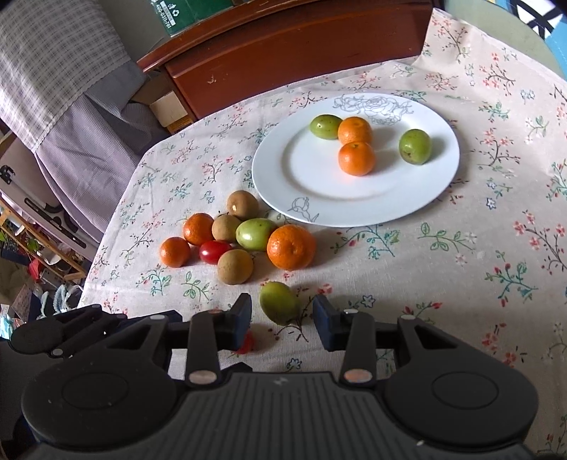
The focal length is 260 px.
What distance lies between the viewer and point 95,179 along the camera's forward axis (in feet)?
1.721

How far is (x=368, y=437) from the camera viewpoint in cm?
3.7

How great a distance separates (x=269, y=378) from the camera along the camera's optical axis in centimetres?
5.7

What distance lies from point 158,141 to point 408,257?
61.5 cm

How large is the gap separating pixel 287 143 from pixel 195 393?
0.265m

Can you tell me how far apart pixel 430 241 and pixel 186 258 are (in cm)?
20.1

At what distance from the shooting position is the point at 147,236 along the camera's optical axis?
28.9 centimetres

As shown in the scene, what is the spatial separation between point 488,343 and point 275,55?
412 mm

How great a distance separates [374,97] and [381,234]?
19.0 centimetres

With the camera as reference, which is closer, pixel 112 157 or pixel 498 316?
pixel 498 316

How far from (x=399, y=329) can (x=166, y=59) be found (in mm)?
433

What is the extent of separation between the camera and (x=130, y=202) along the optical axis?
360mm

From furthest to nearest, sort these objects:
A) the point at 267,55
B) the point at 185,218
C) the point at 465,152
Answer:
1. the point at 267,55
2. the point at 185,218
3. the point at 465,152

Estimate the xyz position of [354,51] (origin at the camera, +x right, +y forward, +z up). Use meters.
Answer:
(0.110, 0.307, 0.275)

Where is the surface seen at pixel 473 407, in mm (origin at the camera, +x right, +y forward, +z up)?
(43, 37, -38)

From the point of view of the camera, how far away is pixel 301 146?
0.878ft

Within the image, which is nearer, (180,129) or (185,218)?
(185,218)

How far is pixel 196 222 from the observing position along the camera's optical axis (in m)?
0.228

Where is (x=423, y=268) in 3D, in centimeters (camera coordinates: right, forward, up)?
(9.4, 15.4, -2.0)

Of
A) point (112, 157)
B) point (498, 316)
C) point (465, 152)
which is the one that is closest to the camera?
point (498, 316)

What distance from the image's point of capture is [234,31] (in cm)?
28.4

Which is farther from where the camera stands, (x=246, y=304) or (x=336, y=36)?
(x=336, y=36)

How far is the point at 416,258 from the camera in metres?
0.161
